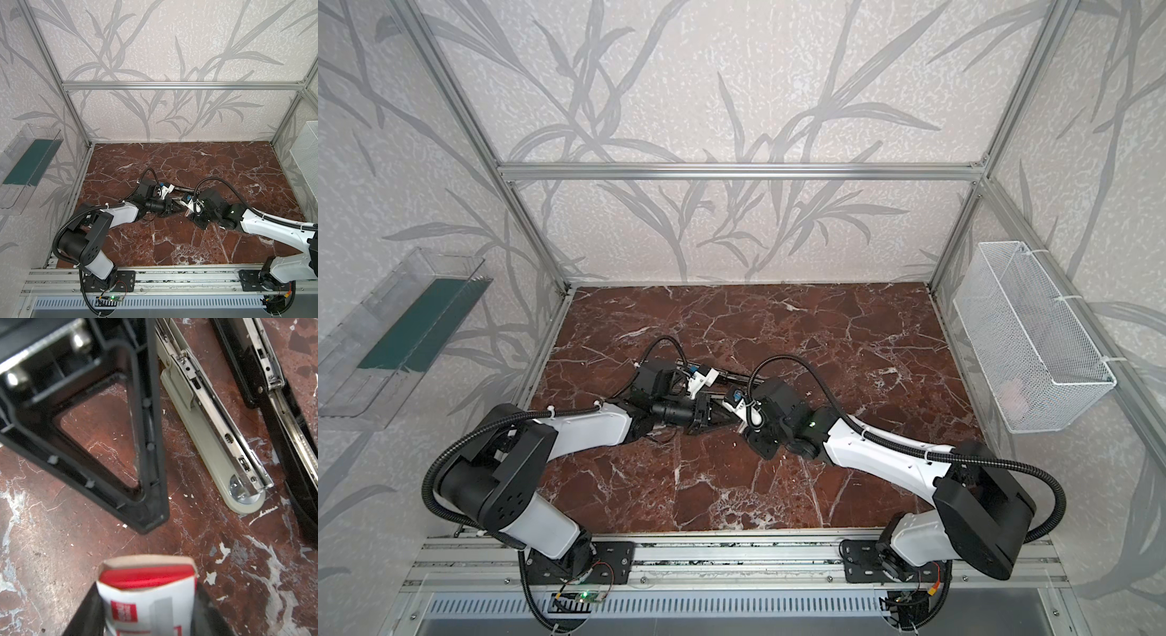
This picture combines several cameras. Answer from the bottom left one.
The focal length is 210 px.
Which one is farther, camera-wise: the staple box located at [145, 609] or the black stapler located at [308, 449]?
the black stapler
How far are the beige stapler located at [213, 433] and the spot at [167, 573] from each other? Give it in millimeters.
135mm
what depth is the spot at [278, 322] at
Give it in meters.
0.247m
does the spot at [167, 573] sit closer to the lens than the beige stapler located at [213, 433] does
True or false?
true
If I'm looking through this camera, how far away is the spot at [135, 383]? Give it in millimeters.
66mm
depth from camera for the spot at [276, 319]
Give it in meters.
0.248m
